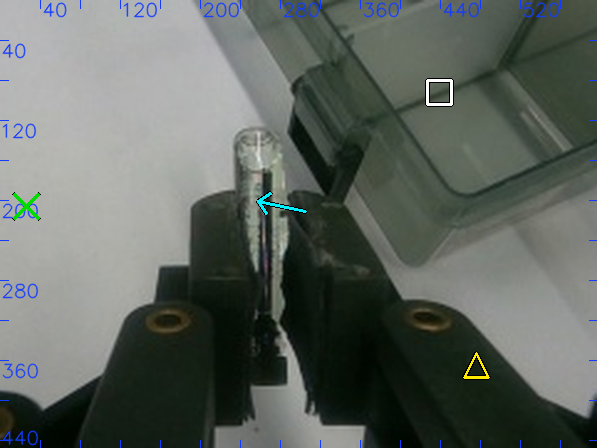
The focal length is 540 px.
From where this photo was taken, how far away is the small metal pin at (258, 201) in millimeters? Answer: approx. 94 mm
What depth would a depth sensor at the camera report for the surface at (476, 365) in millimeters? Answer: approx. 67 mm
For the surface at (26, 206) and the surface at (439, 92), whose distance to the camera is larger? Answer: the surface at (439, 92)
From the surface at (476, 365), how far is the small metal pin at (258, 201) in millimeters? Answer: approx. 45 mm
